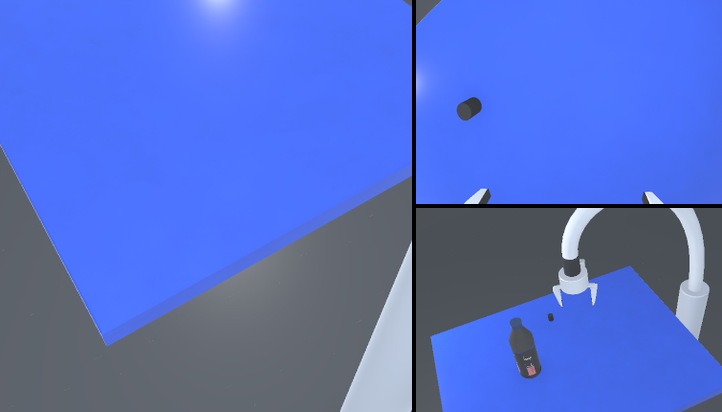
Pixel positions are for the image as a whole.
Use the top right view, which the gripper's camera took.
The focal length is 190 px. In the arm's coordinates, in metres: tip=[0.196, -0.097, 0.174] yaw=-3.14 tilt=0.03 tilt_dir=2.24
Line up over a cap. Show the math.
Cap: at (469, 108)
Where the gripper would land: (569, 132)
Offset right in the picture ≈ -0.087 m
Offset up in the picture ≈ 0.031 m
Picture right, in the arm's axes = (cos(yaw), sin(yaw)) = (cos(-3.14), sin(-3.14)) = (-1.000, -0.002)
Picture up, in the arm's axes = (-sin(yaw), cos(yaw)) = (0.002, -1.000)
Move = offset right · picture right + offset up · picture up = -0.087 · (-1.000, -0.002) + 0.031 · (0.002, -1.000) = (0.087, -0.031) m
Goal = tip + move = (0.196, -0.097) + (0.087, -0.031) = (0.283, -0.128) m
Distance to move = √(0.087² + (-0.031)²) = 0.092 m
Lined up before the move (within 0.02 m)? 0.092 ≥ 0.02, so no
